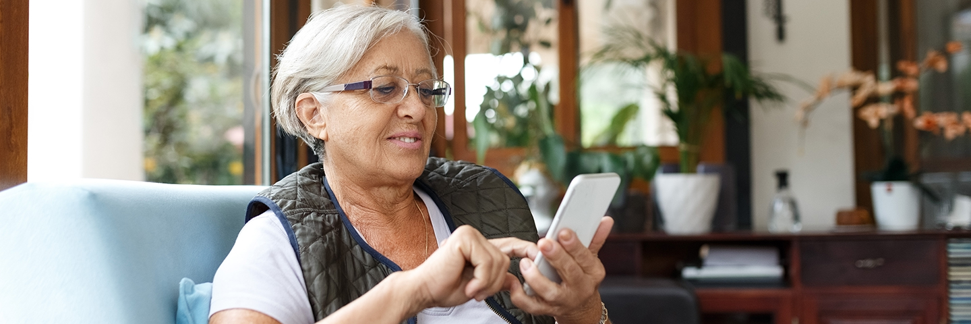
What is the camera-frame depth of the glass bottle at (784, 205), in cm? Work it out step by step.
Edge pixels: (784, 169), (784, 232)
Real span across the line of sight ≈ 22.5 cm
Apparent span = 232 - 169 = 63 px
Focal length ≈ 730 px
Depth = focal length * real span / apparent span = 730 * 22.5 / 63 = 260.7 cm
